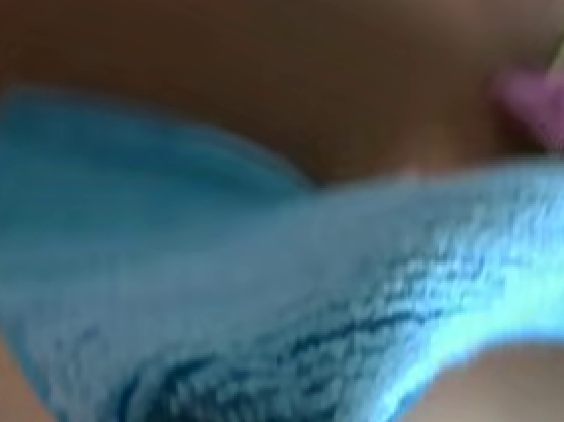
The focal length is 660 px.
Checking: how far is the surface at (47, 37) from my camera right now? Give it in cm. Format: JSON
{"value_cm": 28.2}
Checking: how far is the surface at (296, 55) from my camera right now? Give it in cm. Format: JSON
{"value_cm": 37.1}
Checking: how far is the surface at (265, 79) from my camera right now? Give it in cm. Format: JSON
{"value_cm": 35.8}
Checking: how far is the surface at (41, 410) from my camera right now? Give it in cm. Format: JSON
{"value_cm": 28.2}
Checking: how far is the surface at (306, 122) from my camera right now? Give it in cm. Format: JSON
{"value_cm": 37.7}
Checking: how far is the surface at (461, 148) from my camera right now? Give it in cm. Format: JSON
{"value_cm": 47.0}
